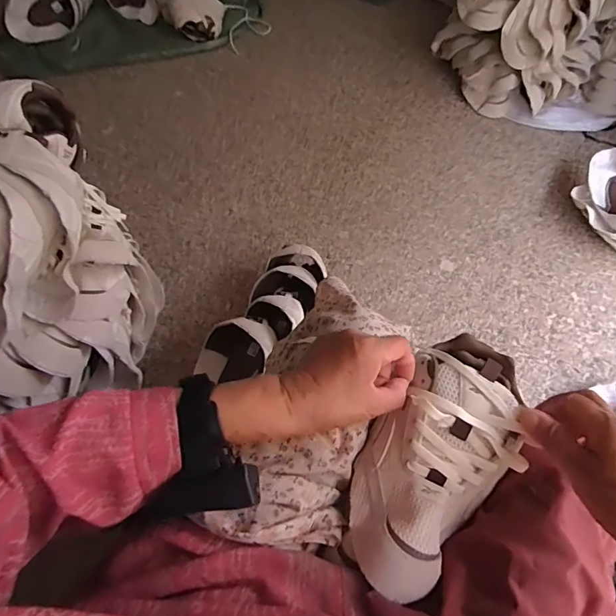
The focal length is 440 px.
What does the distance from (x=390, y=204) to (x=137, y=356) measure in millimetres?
661

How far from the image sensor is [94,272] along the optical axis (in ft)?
2.145

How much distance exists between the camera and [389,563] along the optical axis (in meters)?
0.338

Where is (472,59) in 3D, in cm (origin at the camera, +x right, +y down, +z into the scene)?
(45.3, -68.4, 116.1)

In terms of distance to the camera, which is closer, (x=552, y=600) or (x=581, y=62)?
(x=552, y=600)

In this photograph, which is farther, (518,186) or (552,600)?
(518,186)

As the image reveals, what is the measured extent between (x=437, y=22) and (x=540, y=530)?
5.028ft

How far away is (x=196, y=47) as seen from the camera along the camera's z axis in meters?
1.325

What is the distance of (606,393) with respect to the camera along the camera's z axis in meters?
0.790

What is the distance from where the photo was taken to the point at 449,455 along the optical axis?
1.189ft

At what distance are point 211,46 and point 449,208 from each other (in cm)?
88.5

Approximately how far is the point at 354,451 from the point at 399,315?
1.849ft

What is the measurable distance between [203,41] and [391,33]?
590mm

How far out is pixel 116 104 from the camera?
3.978 feet

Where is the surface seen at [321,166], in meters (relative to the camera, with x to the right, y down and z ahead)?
(0.038, -0.367, 1.125)

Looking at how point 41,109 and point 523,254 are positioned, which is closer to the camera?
point 41,109

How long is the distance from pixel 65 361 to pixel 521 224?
3.165 feet

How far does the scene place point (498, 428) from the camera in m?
0.367

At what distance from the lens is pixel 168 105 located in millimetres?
1205

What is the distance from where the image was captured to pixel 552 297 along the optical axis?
91.6cm

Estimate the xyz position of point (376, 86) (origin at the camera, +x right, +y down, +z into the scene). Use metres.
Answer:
(0.204, -0.652, 1.264)

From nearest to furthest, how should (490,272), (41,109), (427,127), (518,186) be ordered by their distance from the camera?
(41,109)
(490,272)
(518,186)
(427,127)

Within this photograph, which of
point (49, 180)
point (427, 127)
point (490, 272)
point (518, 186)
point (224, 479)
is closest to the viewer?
point (224, 479)
